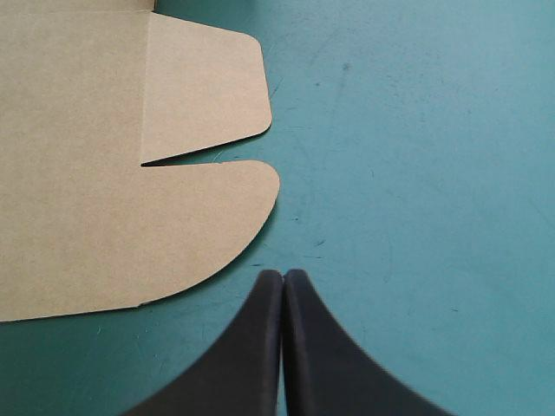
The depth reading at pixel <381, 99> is 0.358 m.
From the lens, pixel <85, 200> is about 0.272 m away.
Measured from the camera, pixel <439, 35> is 0.413 m away.
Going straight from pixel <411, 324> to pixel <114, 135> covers 0.232 m.
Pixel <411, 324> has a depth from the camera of 0.246 m.
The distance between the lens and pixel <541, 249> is 0.282 m.
